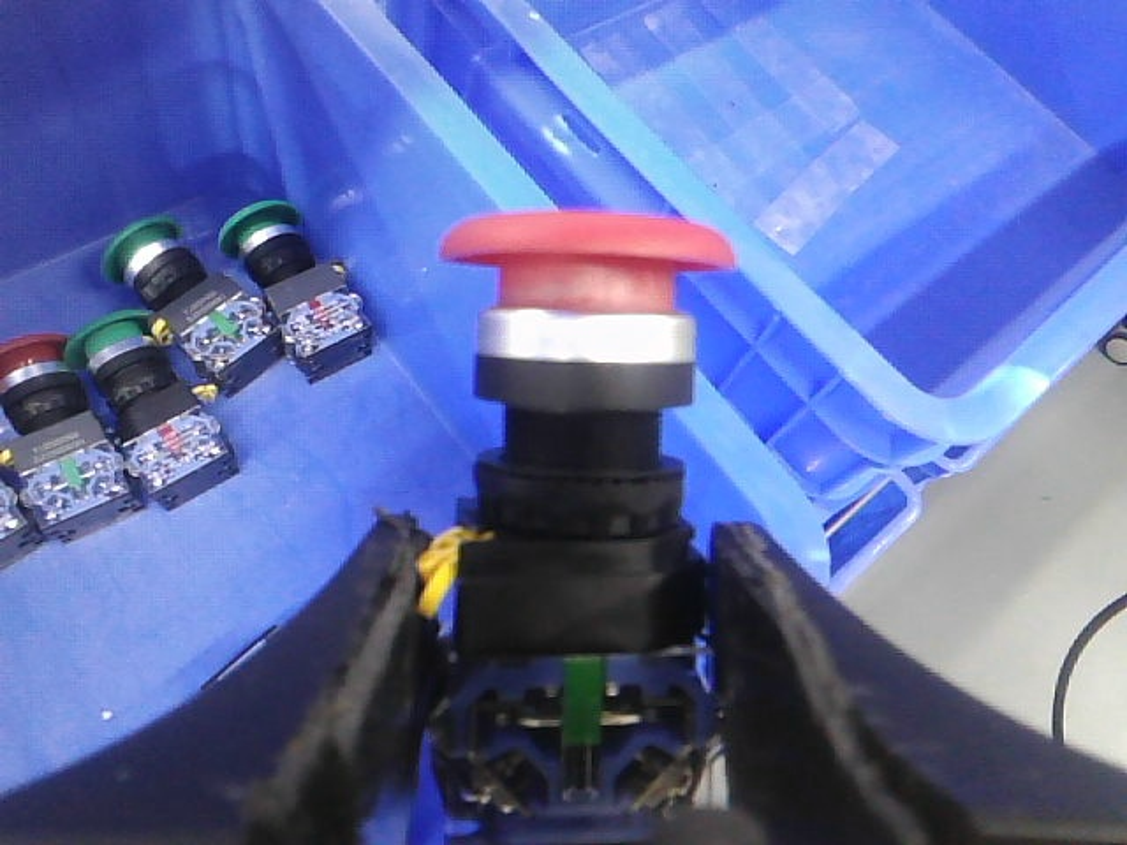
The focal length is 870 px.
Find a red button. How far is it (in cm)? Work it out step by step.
Location: (585, 247)
Edge pixels: (460, 262), (733, 262)
Apparent size = 733 − 460 = 273 px
Physical size ≈ 3.5 cm
Distance from the camera = focal length × physical size / apparent size = 870 × 3.5 / 273 = 11.2 cm
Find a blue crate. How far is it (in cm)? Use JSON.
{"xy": [319, 106], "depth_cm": 32.9}
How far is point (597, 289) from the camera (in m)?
0.105
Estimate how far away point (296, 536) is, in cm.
36.4
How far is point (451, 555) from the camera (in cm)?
10.5
